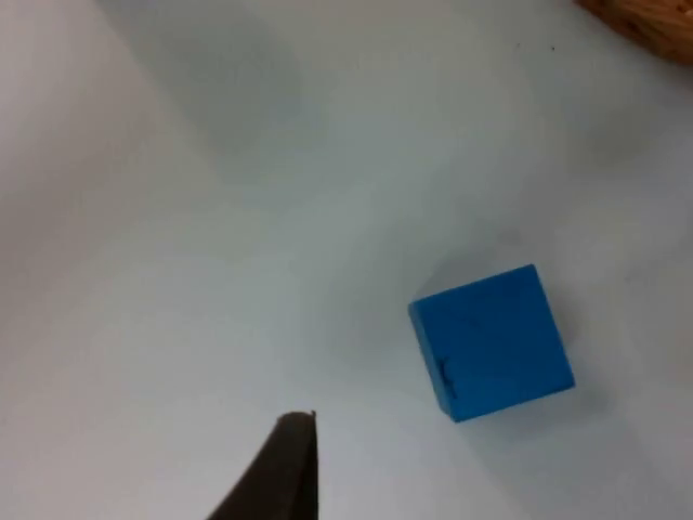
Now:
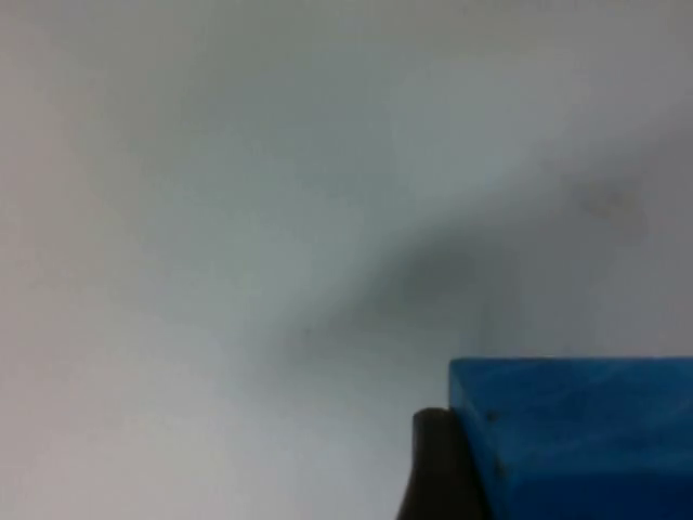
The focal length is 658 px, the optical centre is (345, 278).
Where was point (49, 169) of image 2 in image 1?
[237, 236]
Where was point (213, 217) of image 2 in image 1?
[320, 252]
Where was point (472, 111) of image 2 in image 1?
[445, 188]
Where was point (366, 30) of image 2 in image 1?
[389, 156]
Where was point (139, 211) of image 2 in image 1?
[282, 253]
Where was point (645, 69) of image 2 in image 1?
[527, 161]
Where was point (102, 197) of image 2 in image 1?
[263, 248]
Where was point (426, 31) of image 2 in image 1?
[418, 154]
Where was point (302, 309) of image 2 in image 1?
[369, 296]
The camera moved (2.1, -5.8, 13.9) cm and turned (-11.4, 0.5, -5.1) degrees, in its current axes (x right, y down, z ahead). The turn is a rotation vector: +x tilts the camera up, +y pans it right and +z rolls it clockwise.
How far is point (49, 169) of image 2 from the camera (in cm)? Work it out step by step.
In image 1: (237, 236)
Lens distortion: small
Without the rotation = (237, 236) rotated by (11.4, -0.5, 5.1) degrees = (237, 91)
Disparity in x = 237 − 49 = 188 px
Pixels from centre = 237 − 345 = -108 px
Depth = (focal length × move right − pixels from centre × move ahead) ÷ disparity = (658 × 2.1 − (-108) × 13.9) ÷ 188 = (1381.8 − (-1501.2)) ÷ 188 = 2883 ÷ 188 = 15.3 cm
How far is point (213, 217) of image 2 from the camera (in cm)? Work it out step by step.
In image 1: (320, 252)
Lens distortion: small
Without the rotation = (320, 252) rotated by (11.4, -0.5, 5.1) degrees = (322, 116)
Disparity in x = 322 − 213 = 109 px
Pixels from centre = 322 − 345 = -23 px
Depth = (focal length × move right − pixels from centre × move ahead) ÷ disparity = (658 × 2.1 − (-23) × 13.9) ÷ 109 = (1381.8 − (-319.7)) ÷ 109 = 1701.5 ÷ 109 = 15.6 cm
